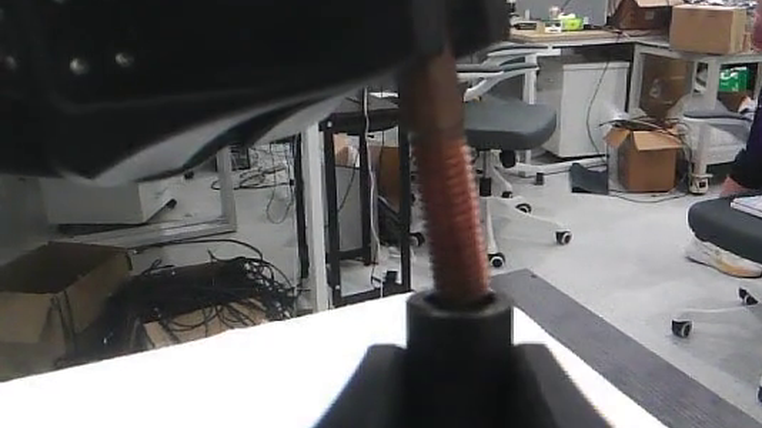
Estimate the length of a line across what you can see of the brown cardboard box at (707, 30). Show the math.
Real span ~ 19.9 cm
Edge pixels: (706, 51), (710, 6)
Apparent span = sqrt((710 - 706)**2 + (51 - 6)**2) = 45 px
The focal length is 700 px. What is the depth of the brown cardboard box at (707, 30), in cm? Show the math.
Depth = focal length * real span / apparent span = 700 * 19.9 / 45 = 309.6 cm
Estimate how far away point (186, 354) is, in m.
0.683
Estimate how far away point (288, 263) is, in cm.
255.9
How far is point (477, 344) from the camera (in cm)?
10.5
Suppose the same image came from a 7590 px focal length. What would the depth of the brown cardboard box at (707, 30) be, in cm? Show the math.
Depth = focal length * real span / apparent span = 7590 * 19.9 / 45 = 3356.5 cm
